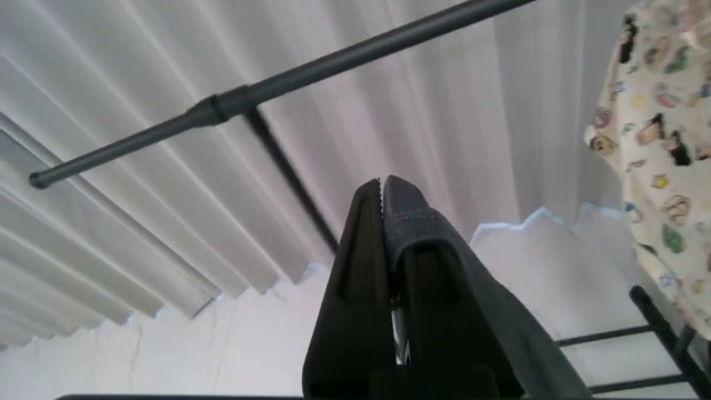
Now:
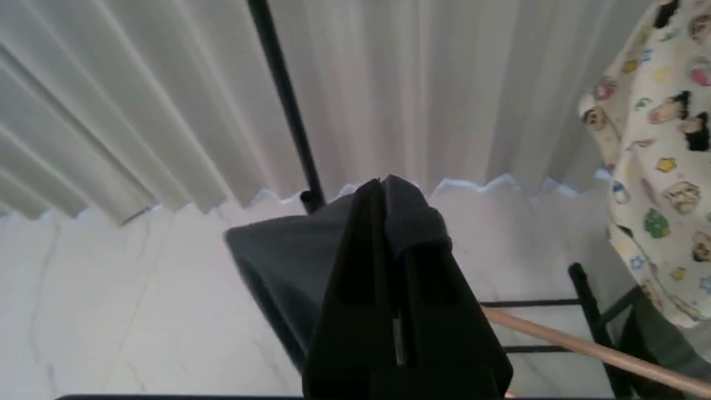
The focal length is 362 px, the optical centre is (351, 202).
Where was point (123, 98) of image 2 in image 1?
[183, 208]
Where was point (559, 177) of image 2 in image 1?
[596, 201]
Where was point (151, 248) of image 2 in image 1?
[219, 335]
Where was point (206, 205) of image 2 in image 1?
[262, 287]
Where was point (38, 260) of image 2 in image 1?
[126, 361]
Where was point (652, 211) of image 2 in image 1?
[666, 227]
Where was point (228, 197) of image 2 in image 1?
[280, 276]
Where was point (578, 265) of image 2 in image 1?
[638, 287]
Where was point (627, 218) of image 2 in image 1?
[646, 236]
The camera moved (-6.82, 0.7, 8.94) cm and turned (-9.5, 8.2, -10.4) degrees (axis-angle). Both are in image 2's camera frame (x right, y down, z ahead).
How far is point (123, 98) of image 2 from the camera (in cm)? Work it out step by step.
Match in image 1: (183, 208)
Lens distortion: small
Corrected for the turn = (183, 208) rotated by (9.5, -8.2, 10.4) degrees = (119, 107)
Shift in y = 107 - 98 = 9 px, too small to triangulate
Depth ≈ 114.2 cm
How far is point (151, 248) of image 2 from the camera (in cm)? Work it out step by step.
Match in image 1: (219, 335)
Lens distortion: small
Corrected for the turn = (219, 335) rotated by (9.5, -8.2, 10.4) degrees = (146, 246)
Shift in x = 146 - 151 = -5 px, too small to triangulate
Depth ≈ 154.2 cm
